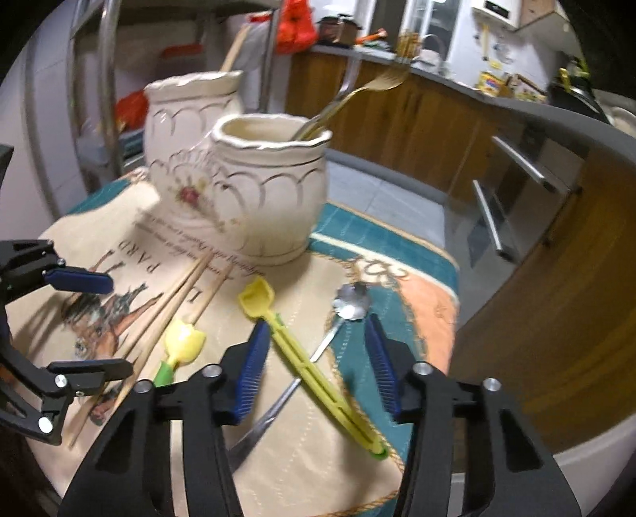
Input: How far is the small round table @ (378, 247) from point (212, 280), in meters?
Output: I get 0.14 m.
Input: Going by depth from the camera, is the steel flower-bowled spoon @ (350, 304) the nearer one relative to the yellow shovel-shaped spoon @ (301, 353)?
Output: No.
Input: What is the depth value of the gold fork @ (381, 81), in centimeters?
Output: About 13 cm.
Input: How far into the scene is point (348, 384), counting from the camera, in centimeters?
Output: Point (348, 384) sits about 13 cm away.
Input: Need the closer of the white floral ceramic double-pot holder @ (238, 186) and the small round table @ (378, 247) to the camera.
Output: I'd say the white floral ceramic double-pot holder.
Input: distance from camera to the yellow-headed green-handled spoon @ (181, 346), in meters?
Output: Close to 0.12 m.
